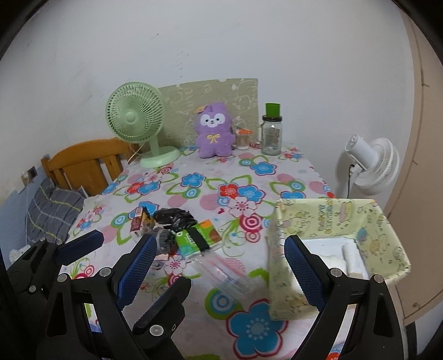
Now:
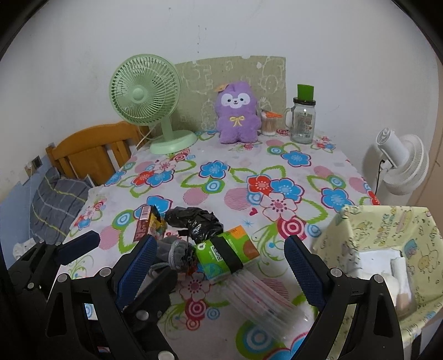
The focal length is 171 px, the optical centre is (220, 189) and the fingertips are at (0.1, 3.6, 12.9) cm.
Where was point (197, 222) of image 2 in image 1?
[177, 218]
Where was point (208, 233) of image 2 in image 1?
[185, 225]
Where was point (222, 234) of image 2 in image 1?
[195, 225]
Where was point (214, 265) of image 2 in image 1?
[188, 246]
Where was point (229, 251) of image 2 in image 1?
[199, 236]
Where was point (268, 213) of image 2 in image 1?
[233, 211]
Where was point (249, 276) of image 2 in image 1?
[215, 255]
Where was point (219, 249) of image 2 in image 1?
[192, 236]
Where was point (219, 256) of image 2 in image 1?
[192, 240]
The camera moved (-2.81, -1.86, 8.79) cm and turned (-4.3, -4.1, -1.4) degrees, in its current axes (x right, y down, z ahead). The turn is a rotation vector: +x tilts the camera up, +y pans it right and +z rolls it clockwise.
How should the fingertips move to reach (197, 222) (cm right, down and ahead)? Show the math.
Same point in image 1: (177, 218)
Lens distortion: small
With the camera's turn undone = (177, 218) rotated by (4.3, 4.1, 1.4) degrees = (190, 204)
Shift in y = 204 - 222 = -18 px
Pixels from centre = 204 - 189 = 15 px
Depth = (focal length × move down - pixels from centre × move ahead) / shift = (171 × (-1.86) - 15 × 8.79) / (-18) = (-318.06 - 131.85) / (-18) = -449.91 / (-18) = 25.0 cm
Right of the camera = (x - centre x) × depth / focal length = (197 - 220) × 25.0 / 171 = -3.4 cm
Down from the camera = (y - centre y) × depth / focal length = (222 - 189) × 25.0 / 171 = 4.8 cm
From the fingertips = (right, down, depth) - fingertips = (-3.4, 4.8, 25.0) - (0.1, 3.6, 12.9) = (-3.5, 1.2, 12.1) cm
Between the fingers? no
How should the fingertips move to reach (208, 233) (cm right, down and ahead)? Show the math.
Same point in image 1: (185, 225)
Lens distortion: small
With the camera's turn undone = (185, 225) rotated by (4.3, 4.1, 1.4) degrees = (197, 211)
Shift in y = 211 - 233 = -22 px
Pixels from centre = 211 - 189 = 22 px
Depth = (focal length × move down - pixels from centre × move ahead) / shift = (171 × (-1.86) - 22 × 8.79) / (-22) = (-318.06 - 193.38) / (-22) = -511.44 / (-22) = 23.2 cm
Right of the camera = (x - centre x) × depth / focal length = (208 - 220) × 23.2 / 171 = -1.6 cm
Down from the camera = (y - centre y) × depth / focal length = (233 - 189) × 23.2 / 171 = 6.0 cm
From the fingertips = (right, down, depth) - fingertips = (-1.6, 6.0, 23.2) - (0.1, 3.6, 12.9) = (-1.7, 2.4, 10.3) cm
Between the fingers? no
